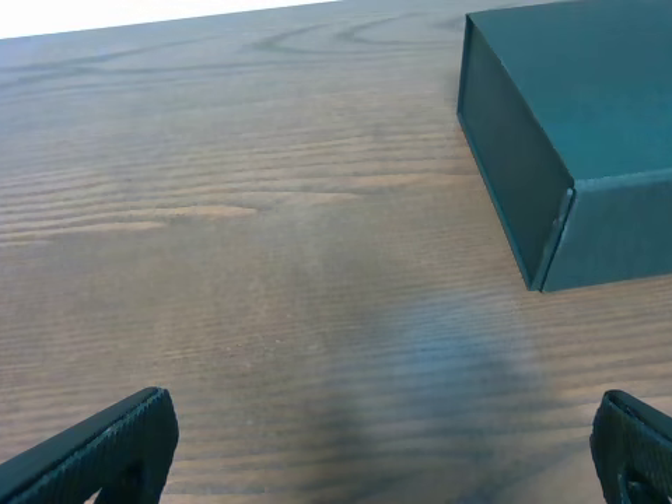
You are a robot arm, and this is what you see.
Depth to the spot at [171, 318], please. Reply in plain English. 0.267 m from the camera.
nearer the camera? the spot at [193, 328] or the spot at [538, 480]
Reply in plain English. The spot at [538, 480], it seems.
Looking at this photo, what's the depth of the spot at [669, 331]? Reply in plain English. Roughly 0.223 m from the viewpoint.
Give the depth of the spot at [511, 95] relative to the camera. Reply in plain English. Roughly 0.240 m from the viewpoint.
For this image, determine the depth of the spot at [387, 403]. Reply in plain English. It's roughly 0.218 m from the lens.
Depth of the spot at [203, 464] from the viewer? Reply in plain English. 0.212 m from the camera.
